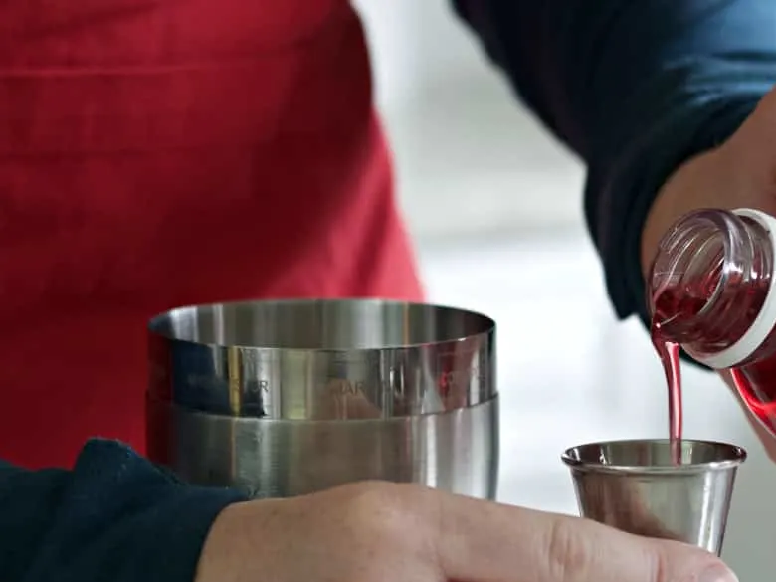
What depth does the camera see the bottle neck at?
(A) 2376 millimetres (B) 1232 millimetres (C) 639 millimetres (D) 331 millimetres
(C)
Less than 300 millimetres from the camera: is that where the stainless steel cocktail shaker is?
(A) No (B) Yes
(A)
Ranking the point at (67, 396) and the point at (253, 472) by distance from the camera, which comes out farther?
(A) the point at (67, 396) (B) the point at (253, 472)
(A)
